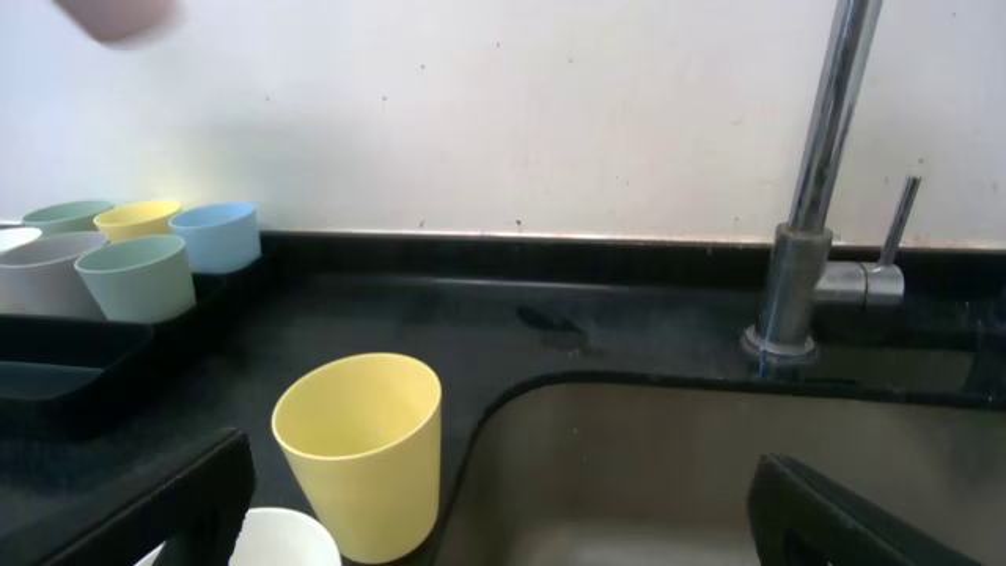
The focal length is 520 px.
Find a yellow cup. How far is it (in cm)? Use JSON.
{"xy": [357, 411], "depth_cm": 27.6}
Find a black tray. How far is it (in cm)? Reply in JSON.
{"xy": [113, 368], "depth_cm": 35.0}
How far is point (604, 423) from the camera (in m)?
0.35
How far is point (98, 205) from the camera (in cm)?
55.4
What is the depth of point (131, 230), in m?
0.49
